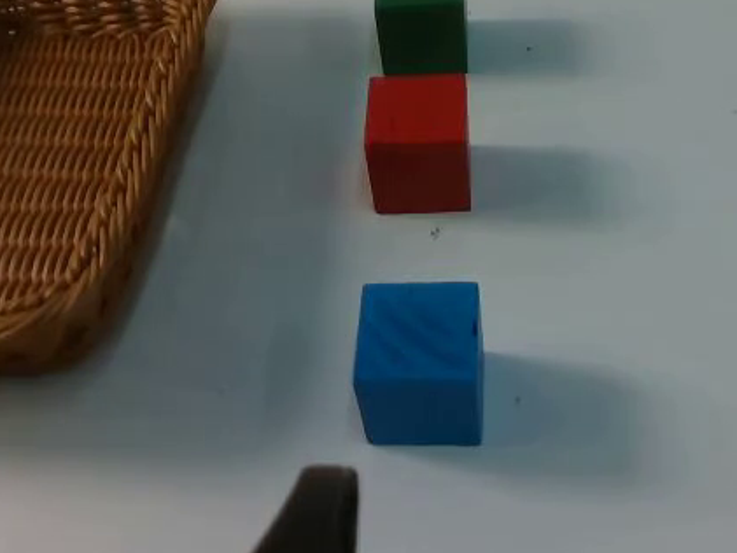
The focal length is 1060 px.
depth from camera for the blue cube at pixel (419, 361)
Around 16.5 inches.

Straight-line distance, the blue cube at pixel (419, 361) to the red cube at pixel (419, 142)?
Around 5.0 inches.

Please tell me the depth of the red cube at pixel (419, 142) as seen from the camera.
Around 19.7 inches.

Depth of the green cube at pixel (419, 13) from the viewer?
Around 22.2 inches.

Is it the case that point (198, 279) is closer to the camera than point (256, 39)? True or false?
True.

